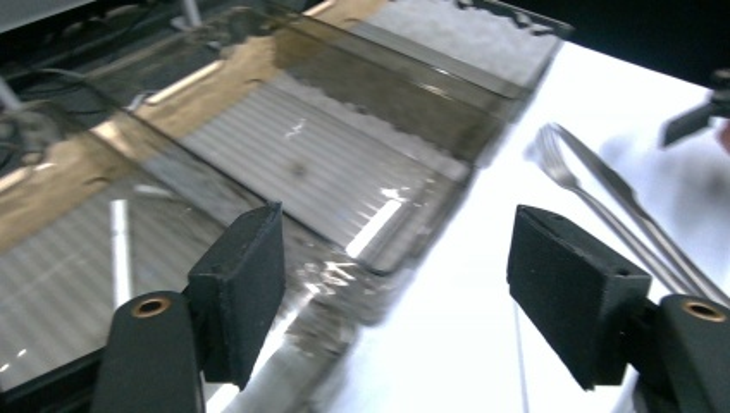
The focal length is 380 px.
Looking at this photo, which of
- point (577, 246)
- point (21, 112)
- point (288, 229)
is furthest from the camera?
point (21, 112)

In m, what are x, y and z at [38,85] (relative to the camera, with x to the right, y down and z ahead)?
(-1.187, -0.443, 1.349)

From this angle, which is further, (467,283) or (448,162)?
(448,162)

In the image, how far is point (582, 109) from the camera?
0.398 m

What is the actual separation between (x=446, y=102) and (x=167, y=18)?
1.881 m

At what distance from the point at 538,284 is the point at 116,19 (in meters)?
2.120

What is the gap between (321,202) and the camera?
0.302 m

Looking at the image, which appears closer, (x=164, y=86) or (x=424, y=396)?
(x=424, y=396)

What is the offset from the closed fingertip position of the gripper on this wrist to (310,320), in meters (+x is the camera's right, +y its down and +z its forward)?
(-0.045, 0.067, 0.130)

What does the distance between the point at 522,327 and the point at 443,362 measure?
0.062 meters

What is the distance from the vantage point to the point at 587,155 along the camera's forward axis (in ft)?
1.157

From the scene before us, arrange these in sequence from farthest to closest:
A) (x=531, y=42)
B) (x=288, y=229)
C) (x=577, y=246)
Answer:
(x=531, y=42) > (x=288, y=229) > (x=577, y=246)

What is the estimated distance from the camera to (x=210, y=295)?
0.220 feet

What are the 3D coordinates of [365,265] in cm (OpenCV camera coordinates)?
(0.0, 2.9, 18.6)

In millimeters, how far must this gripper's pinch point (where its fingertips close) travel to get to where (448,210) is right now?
172

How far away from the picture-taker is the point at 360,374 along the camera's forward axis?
0.748 ft

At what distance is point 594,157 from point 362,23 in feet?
1.048

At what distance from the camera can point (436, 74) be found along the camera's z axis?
285mm

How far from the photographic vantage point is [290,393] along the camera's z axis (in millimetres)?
217

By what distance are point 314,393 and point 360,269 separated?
87mm

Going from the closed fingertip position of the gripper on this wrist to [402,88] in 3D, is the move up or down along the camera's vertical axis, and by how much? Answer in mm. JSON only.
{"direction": "up", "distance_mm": 101}

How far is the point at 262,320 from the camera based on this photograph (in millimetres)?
83

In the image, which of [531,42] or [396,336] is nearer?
[396,336]

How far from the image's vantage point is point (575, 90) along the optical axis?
0.417m

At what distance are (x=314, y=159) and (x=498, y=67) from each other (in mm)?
243

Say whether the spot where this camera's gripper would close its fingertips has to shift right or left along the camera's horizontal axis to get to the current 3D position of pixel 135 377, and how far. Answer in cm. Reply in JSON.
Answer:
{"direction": "left", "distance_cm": 4.0}

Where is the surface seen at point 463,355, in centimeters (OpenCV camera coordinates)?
(6.3, 9.5, 23.9)
